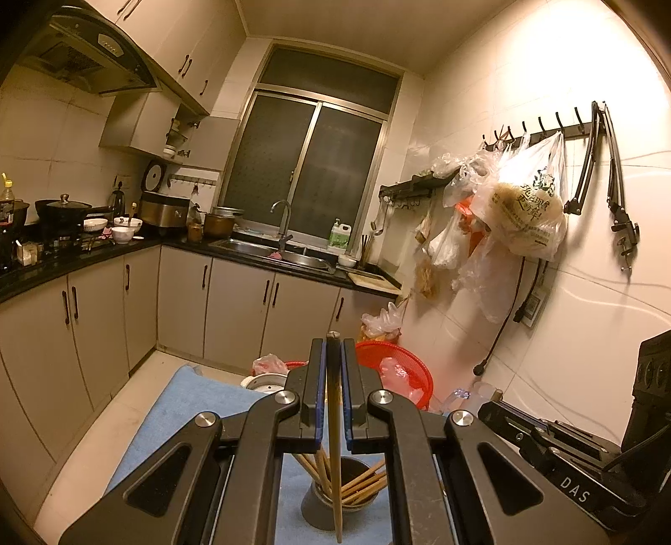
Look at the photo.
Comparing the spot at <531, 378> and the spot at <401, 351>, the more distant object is the spot at <401, 351>.
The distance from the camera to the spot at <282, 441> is 66 mm.
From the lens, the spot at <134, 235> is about 1085 mm away.
